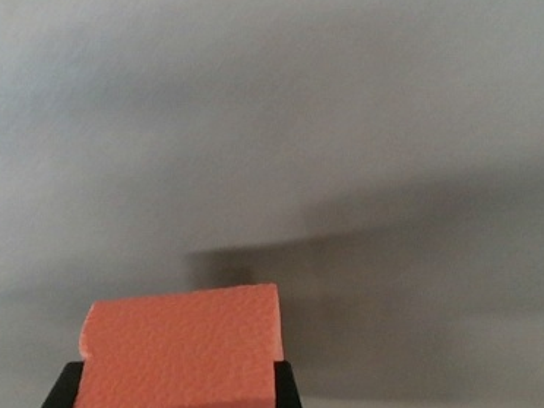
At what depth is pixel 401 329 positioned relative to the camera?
20.5cm

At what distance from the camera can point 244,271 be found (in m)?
0.206

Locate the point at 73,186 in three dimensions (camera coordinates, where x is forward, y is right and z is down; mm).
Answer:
(208, -75, -7)

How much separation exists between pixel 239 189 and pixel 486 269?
3.33 inches

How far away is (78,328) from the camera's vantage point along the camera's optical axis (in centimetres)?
23.3

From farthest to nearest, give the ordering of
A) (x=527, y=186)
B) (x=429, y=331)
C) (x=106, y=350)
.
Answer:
(x=429, y=331) > (x=527, y=186) > (x=106, y=350)

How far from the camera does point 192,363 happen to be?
150mm

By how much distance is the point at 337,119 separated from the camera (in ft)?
0.594

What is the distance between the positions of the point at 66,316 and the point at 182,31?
129mm

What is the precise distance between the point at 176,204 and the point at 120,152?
0.027 meters

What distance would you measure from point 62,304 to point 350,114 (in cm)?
14.1

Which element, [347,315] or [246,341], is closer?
[246,341]

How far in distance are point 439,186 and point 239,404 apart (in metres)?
0.093

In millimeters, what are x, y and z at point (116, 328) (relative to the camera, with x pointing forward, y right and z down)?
(162, -45, 36)

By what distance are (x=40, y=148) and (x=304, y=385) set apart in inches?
5.29

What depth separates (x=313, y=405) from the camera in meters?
0.224

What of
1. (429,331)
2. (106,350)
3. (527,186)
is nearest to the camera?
(106,350)

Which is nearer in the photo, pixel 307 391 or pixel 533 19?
pixel 533 19

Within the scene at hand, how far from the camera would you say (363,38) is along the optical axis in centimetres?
17.0

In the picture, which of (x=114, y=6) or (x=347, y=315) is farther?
(x=347, y=315)

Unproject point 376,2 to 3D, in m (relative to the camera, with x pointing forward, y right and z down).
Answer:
(0.166, 0.030, -0.059)

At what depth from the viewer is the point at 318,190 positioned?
0.628ft

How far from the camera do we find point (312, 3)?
0.555 ft
